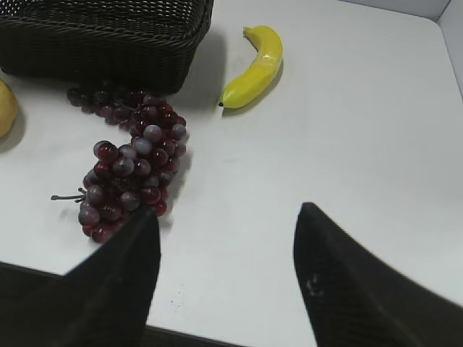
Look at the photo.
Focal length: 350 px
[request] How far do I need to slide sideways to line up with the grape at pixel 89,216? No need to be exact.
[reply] left by 12 cm
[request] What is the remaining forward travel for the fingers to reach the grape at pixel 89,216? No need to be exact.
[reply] approx. 17 cm
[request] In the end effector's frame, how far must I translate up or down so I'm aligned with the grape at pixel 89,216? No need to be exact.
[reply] down by 10 cm
